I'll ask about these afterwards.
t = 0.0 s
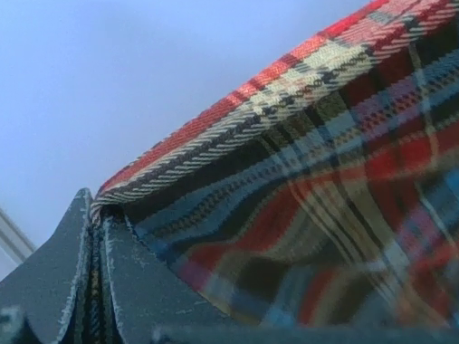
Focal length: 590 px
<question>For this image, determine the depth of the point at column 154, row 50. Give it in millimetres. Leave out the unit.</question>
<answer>790</answer>
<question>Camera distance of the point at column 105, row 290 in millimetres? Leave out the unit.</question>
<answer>86</answer>
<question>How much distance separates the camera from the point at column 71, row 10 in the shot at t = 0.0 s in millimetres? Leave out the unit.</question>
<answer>724</answer>
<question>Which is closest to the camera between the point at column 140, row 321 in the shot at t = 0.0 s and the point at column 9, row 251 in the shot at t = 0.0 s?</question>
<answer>point at column 140, row 321 in the shot at t = 0.0 s</answer>
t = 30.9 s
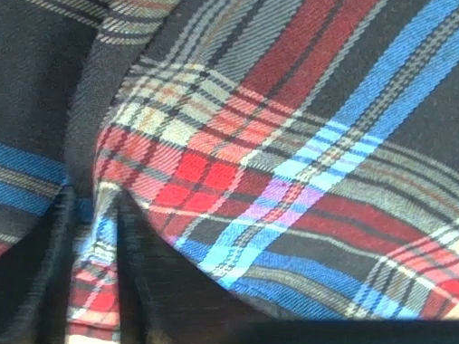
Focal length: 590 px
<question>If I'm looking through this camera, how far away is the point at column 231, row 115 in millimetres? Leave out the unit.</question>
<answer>156</answer>
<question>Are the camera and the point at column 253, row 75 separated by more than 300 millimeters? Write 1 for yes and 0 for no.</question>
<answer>0</answer>
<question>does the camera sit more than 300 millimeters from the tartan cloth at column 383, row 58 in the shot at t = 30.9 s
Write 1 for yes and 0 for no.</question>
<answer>0</answer>
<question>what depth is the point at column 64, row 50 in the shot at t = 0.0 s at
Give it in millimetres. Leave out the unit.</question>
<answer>752</answer>
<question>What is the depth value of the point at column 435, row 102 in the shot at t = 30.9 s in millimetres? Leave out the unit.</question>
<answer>172</answer>
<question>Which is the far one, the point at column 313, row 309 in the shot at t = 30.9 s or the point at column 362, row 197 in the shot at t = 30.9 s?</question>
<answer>point at column 313, row 309 in the shot at t = 30.9 s</answer>
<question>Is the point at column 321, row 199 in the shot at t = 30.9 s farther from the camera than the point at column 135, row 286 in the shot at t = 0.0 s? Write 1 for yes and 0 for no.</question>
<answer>1</answer>
